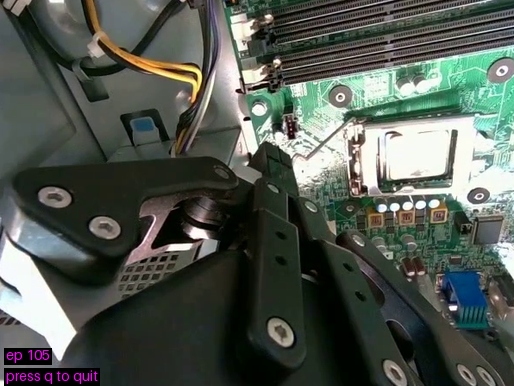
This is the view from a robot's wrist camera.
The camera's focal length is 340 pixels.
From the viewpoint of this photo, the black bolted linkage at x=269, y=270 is 7.8 centimetres away.
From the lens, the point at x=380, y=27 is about 15.3 centimetres away.
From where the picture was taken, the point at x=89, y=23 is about 13.0 centimetres away.
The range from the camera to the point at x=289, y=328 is 6.6 centimetres.
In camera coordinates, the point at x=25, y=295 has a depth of 7.4 centimetres.
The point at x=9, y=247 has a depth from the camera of 7.1 centimetres.
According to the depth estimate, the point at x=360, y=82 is 17.2 centimetres from the camera.
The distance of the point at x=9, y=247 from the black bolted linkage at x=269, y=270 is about 5.6 centimetres.
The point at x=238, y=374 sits 6.1 centimetres from the camera.
